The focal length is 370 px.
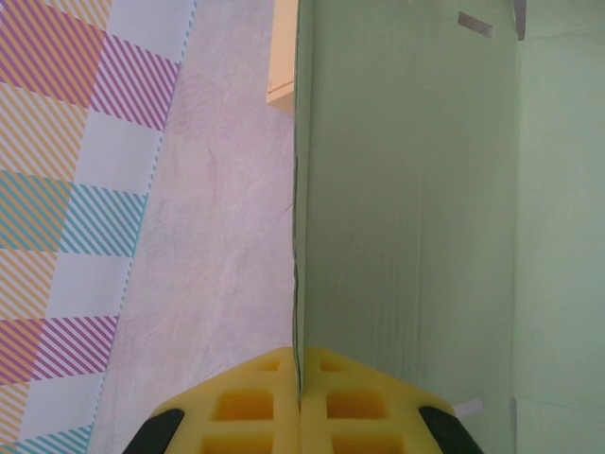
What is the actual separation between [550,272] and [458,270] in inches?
1.68

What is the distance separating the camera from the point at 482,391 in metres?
0.151

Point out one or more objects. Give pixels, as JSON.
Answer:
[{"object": "upright green panel", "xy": [406, 208]}]

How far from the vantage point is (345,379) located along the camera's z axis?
7.3 centimetres

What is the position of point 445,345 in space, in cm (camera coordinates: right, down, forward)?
(5.6, 4.4, 13.9)

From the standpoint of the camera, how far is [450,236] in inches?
5.50

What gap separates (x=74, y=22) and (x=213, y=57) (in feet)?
0.506

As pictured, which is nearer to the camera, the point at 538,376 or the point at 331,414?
the point at 331,414

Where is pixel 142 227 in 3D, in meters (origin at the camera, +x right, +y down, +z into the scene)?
(-0.194, -0.001, 0.465)

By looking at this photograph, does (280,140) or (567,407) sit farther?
(280,140)

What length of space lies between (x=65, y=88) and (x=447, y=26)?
0.415 m

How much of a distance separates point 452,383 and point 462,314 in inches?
1.04

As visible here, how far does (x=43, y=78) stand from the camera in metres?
0.389

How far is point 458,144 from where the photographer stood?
14.2 centimetres

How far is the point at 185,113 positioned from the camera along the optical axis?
41.8cm

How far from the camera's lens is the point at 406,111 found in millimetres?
127

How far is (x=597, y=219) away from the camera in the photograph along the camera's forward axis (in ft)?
0.468

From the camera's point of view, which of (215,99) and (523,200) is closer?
(523,200)
